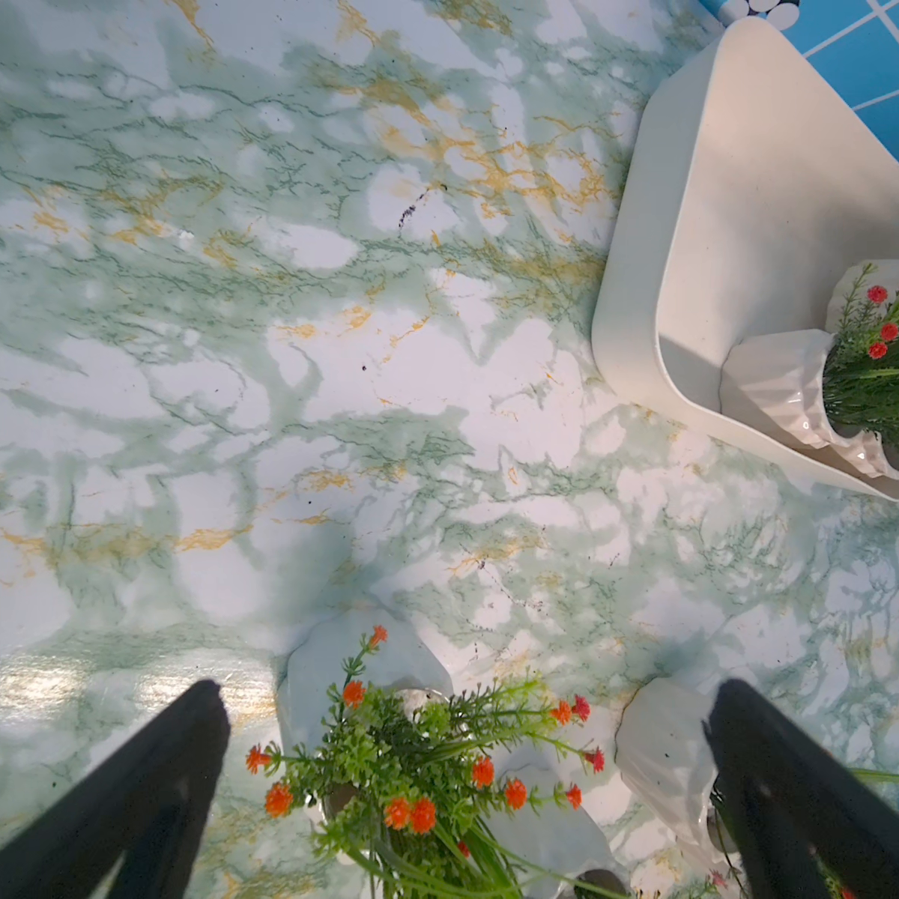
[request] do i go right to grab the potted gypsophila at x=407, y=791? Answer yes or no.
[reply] no
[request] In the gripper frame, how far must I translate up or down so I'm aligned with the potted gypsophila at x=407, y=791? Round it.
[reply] down: 9cm
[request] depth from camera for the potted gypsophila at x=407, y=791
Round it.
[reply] 17cm
